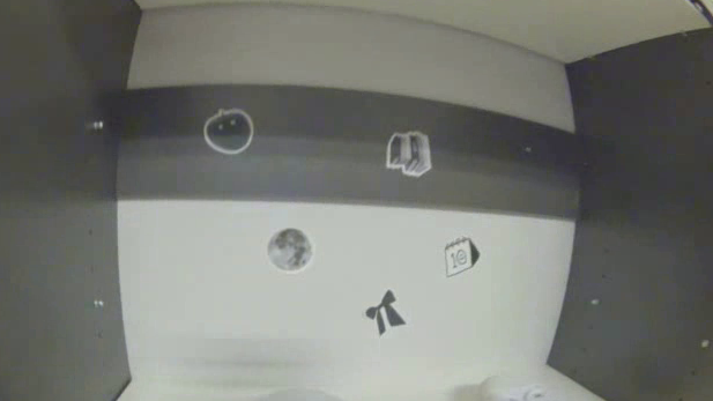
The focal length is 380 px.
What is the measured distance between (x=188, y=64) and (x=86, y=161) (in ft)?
0.53

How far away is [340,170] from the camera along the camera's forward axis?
0.37 metres

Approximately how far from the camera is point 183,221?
332 mm

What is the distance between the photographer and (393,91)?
382mm

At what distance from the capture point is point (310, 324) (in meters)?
0.36

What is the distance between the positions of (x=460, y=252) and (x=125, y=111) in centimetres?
39.3

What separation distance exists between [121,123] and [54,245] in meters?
0.18

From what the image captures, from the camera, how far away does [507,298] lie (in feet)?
1.35

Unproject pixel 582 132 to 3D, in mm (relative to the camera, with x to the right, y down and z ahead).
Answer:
(302, -114, 417)

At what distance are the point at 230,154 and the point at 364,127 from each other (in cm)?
13.7

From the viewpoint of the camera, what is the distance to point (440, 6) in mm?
359

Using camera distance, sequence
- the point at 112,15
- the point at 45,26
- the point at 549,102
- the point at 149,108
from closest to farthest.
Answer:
the point at 45,26 → the point at 112,15 → the point at 149,108 → the point at 549,102

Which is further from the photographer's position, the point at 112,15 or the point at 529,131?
the point at 529,131

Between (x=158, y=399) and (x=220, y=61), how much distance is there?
0.40m

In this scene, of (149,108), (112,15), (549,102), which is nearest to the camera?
(112,15)

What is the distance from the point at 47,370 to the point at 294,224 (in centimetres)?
26.4

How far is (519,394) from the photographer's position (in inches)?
10.77

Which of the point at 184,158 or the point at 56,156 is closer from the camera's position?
the point at 56,156

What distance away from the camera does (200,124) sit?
0.34 m

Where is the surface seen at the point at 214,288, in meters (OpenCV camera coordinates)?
(-0.141, 0.098, 0.338)

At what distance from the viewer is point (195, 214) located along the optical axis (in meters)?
0.34

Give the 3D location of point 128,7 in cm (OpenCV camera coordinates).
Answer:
(-20.9, -23.9, 27.6)
